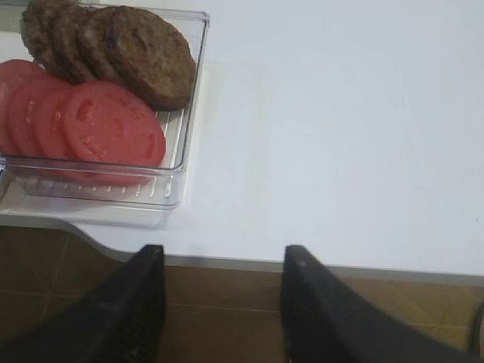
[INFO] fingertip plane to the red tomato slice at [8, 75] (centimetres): 20
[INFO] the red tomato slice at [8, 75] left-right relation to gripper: left
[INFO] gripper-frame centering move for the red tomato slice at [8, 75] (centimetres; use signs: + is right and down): -15, -4
